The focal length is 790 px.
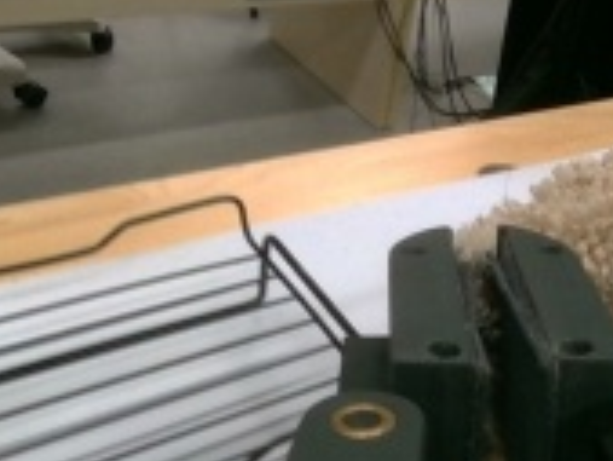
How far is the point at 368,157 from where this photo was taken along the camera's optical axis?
0.571m

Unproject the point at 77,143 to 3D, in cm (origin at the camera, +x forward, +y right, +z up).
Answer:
(169.2, -46.8, 18.0)

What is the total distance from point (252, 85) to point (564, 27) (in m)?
0.826

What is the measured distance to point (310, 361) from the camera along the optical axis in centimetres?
37.5

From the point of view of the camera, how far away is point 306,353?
0.380 meters

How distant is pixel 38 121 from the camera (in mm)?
1751

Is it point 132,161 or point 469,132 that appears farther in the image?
point 132,161

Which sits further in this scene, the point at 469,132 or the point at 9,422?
the point at 469,132

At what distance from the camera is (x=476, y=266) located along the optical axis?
10.1 cm

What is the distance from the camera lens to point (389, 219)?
0.485 meters

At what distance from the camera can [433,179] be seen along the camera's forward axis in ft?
1.815

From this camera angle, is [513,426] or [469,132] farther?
[469,132]

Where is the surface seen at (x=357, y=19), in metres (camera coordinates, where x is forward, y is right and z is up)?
(1.857, 0.124, 0.495)

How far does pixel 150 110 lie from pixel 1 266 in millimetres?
1448

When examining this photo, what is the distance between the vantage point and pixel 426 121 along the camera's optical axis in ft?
6.263

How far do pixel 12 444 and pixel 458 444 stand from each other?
0.287 meters

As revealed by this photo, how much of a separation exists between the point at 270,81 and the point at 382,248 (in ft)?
5.349

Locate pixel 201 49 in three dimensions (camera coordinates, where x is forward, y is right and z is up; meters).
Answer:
(2.160, -0.275, 0.486)

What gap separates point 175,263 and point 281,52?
1835mm

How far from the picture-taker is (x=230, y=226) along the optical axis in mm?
489

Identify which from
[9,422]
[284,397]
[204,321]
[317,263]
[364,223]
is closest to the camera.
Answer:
[9,422]

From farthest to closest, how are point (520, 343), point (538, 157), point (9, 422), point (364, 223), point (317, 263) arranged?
point (538, 157), point (364, 223), point (317, 263), point (9, 422), point (520, 343)

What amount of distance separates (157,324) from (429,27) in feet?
5.099
